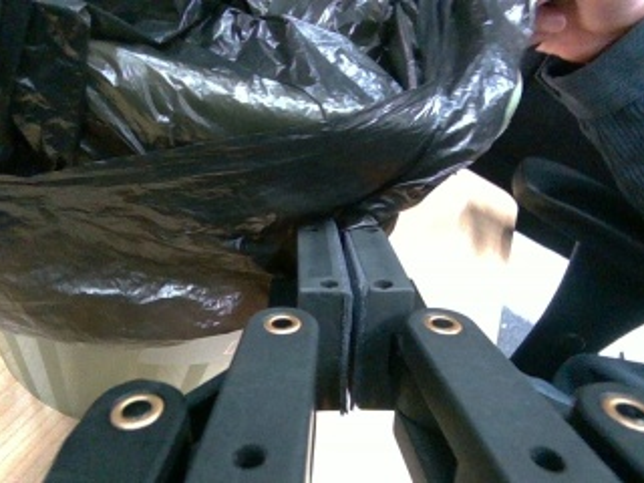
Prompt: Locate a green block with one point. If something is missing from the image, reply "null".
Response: null

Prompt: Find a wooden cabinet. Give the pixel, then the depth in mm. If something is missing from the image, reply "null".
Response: null

